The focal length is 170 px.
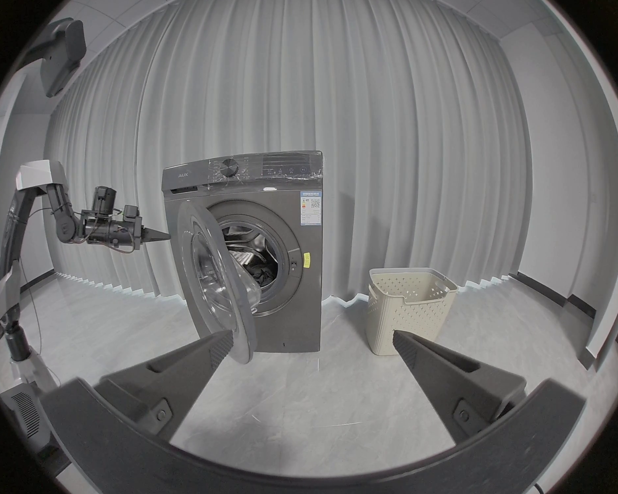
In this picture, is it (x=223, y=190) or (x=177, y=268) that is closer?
(x=223, y=190)

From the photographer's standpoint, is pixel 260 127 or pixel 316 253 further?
pixel 260 127

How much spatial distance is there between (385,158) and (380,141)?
0.344ft

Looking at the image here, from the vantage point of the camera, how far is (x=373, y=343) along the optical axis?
2.270 ft

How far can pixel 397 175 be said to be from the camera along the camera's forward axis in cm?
88.1

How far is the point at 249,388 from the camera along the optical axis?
21.23 inches

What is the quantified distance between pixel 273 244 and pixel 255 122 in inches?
30.40

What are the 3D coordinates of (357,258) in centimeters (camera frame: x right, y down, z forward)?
(30.3, 7.1, 105.1)

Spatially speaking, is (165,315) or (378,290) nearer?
(378,290)

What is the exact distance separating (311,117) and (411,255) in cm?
102.0

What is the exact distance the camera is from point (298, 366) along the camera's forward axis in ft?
2.17

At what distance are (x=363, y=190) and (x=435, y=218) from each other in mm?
529

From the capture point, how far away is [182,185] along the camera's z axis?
1.602 ft

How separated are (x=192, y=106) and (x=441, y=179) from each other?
163.9 cm

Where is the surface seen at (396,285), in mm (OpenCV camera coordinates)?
(452, 201, 819)

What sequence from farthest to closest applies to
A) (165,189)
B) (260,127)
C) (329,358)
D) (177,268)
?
(260,127) > (329,358) > (177,268) > (165,189)

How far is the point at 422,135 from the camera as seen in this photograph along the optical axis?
793 millimetres

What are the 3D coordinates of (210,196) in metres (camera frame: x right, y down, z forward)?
(-0.330, -0.170, 0.510)

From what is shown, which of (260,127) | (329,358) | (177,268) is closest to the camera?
(177,268)

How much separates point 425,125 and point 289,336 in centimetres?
138.6

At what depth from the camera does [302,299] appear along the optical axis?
63.1 cm

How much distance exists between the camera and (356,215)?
962 mm

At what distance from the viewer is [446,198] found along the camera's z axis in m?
0.91
